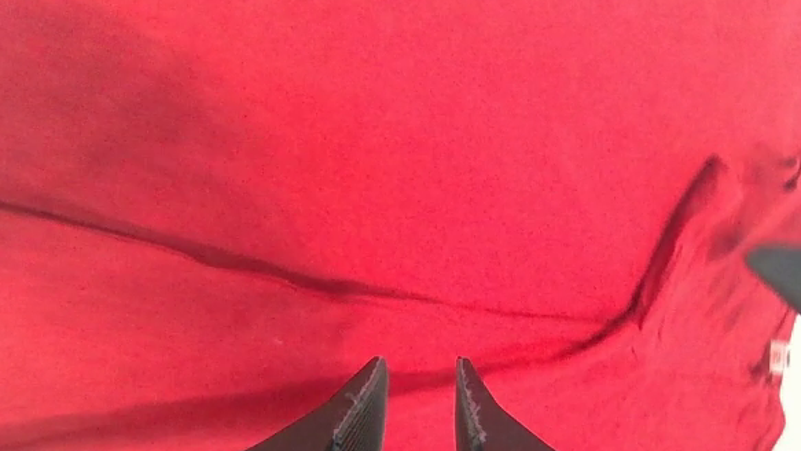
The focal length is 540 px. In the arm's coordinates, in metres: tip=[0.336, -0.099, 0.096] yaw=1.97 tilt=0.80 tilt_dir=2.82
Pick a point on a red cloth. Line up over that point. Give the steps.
Red cloth: at (276, 180)
Spot straight below the gripper: (312, 297)
Error right in the image ≈ -0.008 m
Error up in the image ≈ 0.045 m
Image right, in the arm's axes = (cos(yaw), sin(yaw)) = (cos(1.97), sin(1.97)) = (-0.389, 0.921)
Image up, in the arm's axes = (-sin(yaw), cos(yaw)) = (-0.921, -0.389)
Move = error right × image right + error up × image up = -0.008 × (-0.389, 0.921) + 0.045 × (-0.921, -0.389) = (-0.038, -0.025) m
Goal = tip + move = (0.336, -0.099) + (-0.038, -0.025) = (0.298, -0.124) m
Distance to move = √((-0.038)² + (-0.025)²) = 0.045 m
Lined up already (within 0.02 m)? 0.045 ≥ 0.02, so no
